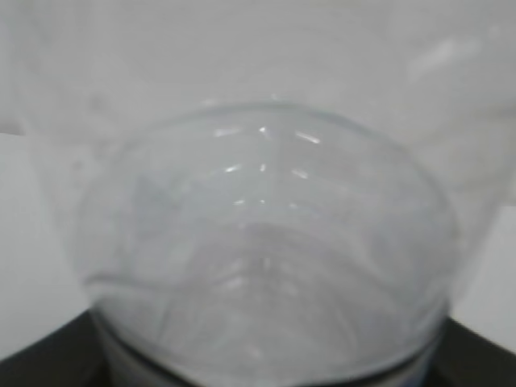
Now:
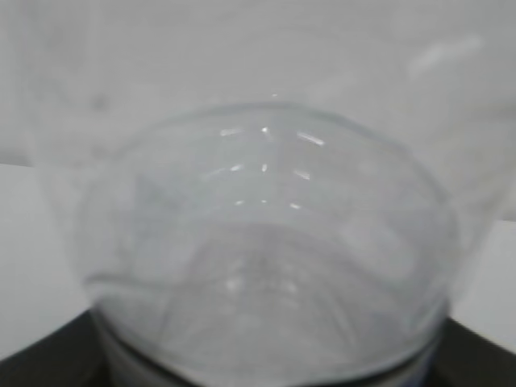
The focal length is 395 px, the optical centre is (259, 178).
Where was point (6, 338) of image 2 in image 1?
[29, 279]
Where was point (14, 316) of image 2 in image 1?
[34, 261]
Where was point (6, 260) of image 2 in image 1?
[25, 215]
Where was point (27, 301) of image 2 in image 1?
[46, 250]
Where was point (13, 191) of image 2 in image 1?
[29, 157]
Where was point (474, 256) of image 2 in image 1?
[440, 230]
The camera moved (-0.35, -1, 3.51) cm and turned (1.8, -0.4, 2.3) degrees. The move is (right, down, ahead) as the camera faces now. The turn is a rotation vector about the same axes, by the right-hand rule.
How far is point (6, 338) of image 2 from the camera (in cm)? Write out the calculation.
In image 1: (29, 279)
Lens distortion: small
Without the rotation = (29, 279) rotated by (-1.8, 0.4, -2.3) degrees = (35, 301)
Parallax in y = 301 - 338 = -37 px
Pixels from centre = 301 - 178 = 123 px
Depth = (focal length * move down - pixels from centre * move ahead) / parallax = (395 * (-1) - 123 * 3.51) / (-37) = (-395 - 431.73) / (-37) = -826.73 / (-37) = 22.3 cm
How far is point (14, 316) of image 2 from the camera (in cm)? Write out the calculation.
In image 1: (34, 261)
Lens distortion: small
Without the rotation = (34, 261) rotated by (-1.8, 0.4, -2.3) degrees = (40, 283)
Parallax in y = 283 - 316 = -33 px
Pixels from centre = 283 - 178 = 105 px
Depth = (focal length * move down - pixels from centre * move ahead) / parallax = (395 * (-1) - 105 * 3.51) / (-33) = (-395 - 368.55) / (-33) = -763.55 / (-33) = 23.1 cm
